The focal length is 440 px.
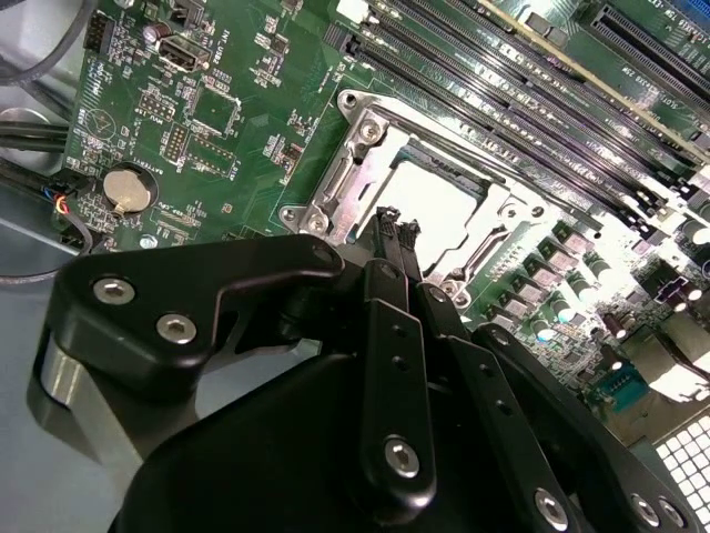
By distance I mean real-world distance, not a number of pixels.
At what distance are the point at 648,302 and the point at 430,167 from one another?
0.439 feet

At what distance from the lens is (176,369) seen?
2.66 inches

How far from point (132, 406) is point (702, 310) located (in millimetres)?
245

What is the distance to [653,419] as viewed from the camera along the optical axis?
0.22 meters

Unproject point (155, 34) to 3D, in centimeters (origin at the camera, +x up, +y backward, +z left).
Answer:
(7.8, -14.9, 6.8)

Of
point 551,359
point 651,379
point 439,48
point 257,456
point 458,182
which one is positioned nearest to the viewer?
point 257,456

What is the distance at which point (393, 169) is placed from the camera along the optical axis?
0.18 metres

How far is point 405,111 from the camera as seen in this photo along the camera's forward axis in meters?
0.17

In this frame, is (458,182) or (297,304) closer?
(297,304)

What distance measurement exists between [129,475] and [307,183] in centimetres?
14.2

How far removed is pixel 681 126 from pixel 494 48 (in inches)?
3.30

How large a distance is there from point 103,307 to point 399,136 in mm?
130

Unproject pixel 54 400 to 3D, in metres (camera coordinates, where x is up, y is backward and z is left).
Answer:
(-0.024, -0.077, 0.053)

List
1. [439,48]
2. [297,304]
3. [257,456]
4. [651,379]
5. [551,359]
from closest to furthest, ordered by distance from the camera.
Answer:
[257,456], [297,304], [439,48], [651,379], [551,359]

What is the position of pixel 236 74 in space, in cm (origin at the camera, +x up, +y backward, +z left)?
(7.2, -16.7, 4.5)

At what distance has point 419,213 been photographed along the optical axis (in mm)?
187

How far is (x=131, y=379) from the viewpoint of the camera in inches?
2.70

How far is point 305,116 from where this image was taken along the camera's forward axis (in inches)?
6.86

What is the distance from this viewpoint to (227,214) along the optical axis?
198 mm

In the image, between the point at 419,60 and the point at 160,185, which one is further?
the point at 160,185

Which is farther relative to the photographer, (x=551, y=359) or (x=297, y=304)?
(x=551, y=359)

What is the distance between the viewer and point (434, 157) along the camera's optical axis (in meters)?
0.18

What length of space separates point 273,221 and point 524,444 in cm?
14.8
